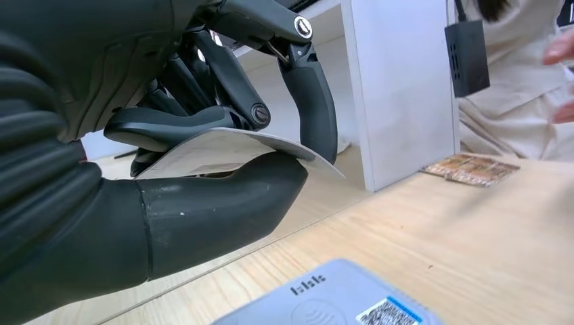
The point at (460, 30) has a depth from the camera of 25.5 centimetres.
